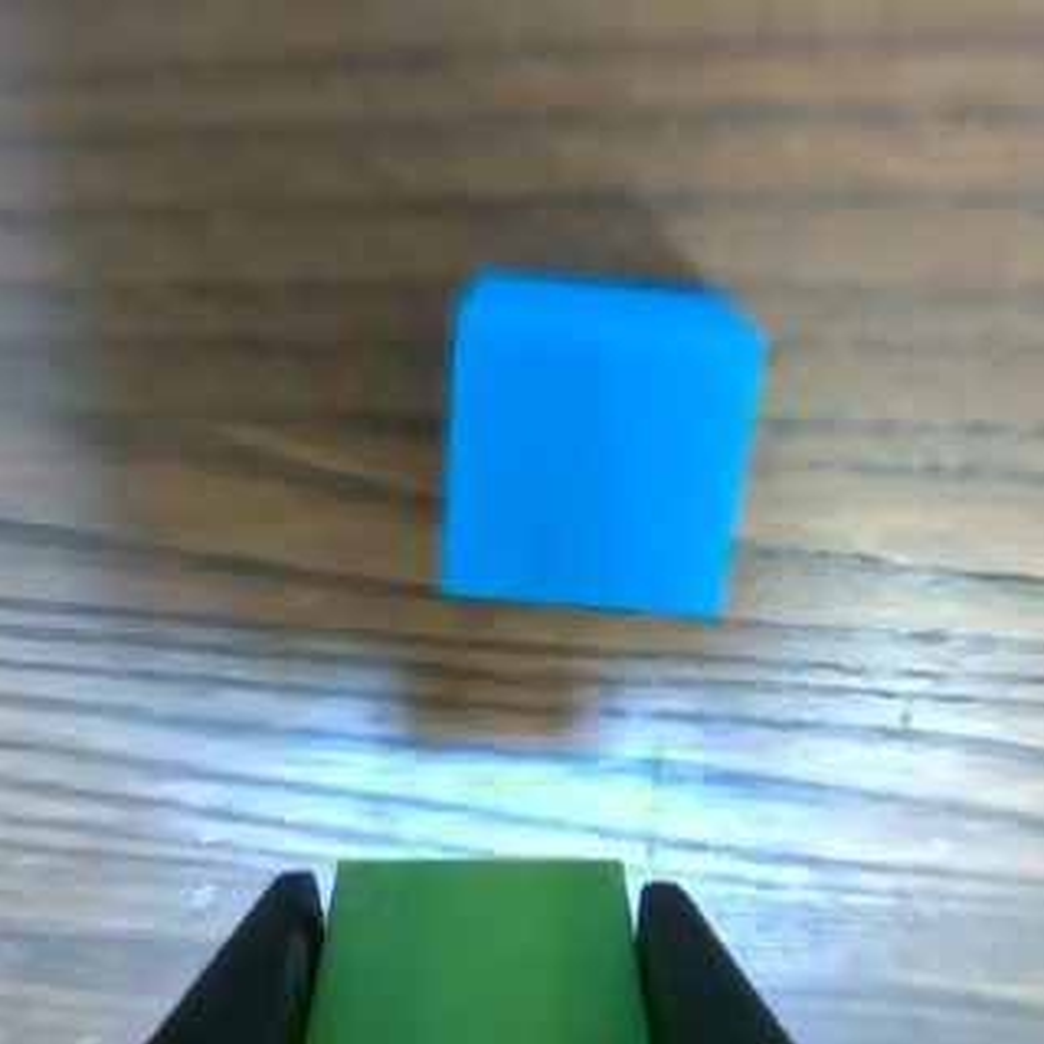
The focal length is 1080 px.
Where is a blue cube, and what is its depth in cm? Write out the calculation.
Position in the image: (600, 443)
Edge pixels: (445, 431), (748, 456)
Apparent size = sqrt((748 - 445)^2 + (456 - 431)^2) = 304 px
Actual size: about 2.8 cm
Distance = focal length * actual size / apparent size = 1080 * 2.8 / 304 = 9.9 cm
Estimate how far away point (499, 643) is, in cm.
13.3
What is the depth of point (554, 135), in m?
0.112
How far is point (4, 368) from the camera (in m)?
0.122
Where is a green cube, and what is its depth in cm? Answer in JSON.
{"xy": [476, 1022], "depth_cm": 7.6}
